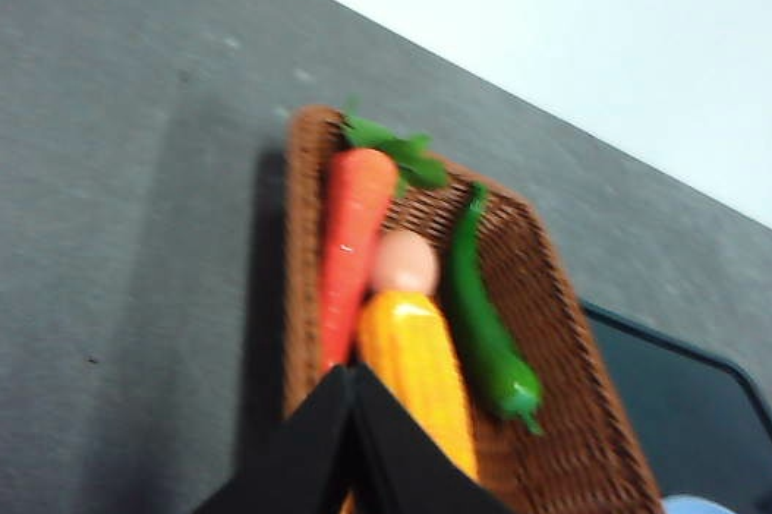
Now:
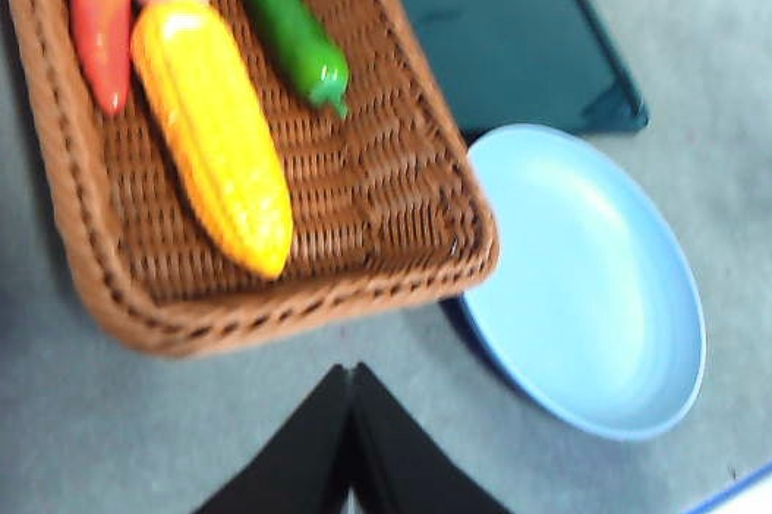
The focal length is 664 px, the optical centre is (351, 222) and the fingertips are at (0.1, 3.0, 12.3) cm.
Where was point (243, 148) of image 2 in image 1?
[447, 430]
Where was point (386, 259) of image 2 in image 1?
out of view
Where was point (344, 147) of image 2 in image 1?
[523, 470]
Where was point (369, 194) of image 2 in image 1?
out of view
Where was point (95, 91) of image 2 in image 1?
[321, 352]
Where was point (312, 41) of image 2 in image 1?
[507, 359]
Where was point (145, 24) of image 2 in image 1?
[377, 305]
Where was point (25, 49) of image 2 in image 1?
[293, 296]
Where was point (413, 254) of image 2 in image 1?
out of view
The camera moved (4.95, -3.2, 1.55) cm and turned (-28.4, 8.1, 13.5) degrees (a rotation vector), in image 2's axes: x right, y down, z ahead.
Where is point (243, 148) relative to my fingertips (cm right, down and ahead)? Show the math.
In image 1: (447, 430)
Lens distortion: small
Without the rotation = (447, 430) rotated by (28.4, -8.1, -13.5) degrees = (356, 79)
Parallax in x = 356 - 243 = 113 px
Pixels from centre = 356 - 351 = 5 px
Depth = (focal length * move right - pixels from centre * move ahead) / parallax = (664 * 4.95 - 5 * 1.55) / 113 = (3286.8 - 7.75) / 113 = 3279.05 / 113 = 29.0 cm
Right of the camera = (x - centre x) * depth / focal length = (243 - 351) * 29.0 / 664 = -4.7 cm
Down from the camera = (y - centre y) * depth / focal length = (148 - 222) * 29.0 / 664 = -3.2 cm
Offset = (right, down, depth) - fingertips = (-4.7, -3.2, 29.0) - (0.1, 3.0, 12.3) = (-4.8, -6.2, 16.7) cm
Is that point where the fingertips would close? no
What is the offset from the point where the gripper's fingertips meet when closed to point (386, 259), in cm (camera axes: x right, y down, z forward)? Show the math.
In image 1: out of view, so can't triangulate
Depth ≈ 34.7 cm
Right of the camera = (x - centre x) * depth / focal length = (386 - 351) * 34.7 / 664 = 1.8 cm
Down from the camera = (y - centre y) * depth / focal length = (259 - 222) * 34.7 / 664 = 1.9 cm
Offset = (right, down, depth) - fingertips = (1.8, 1.9, 34.7) - (0.1, 3.0, 12.3) = (1.7, -1.1, 22.4) cm
Is that point where the fingertips would close? no
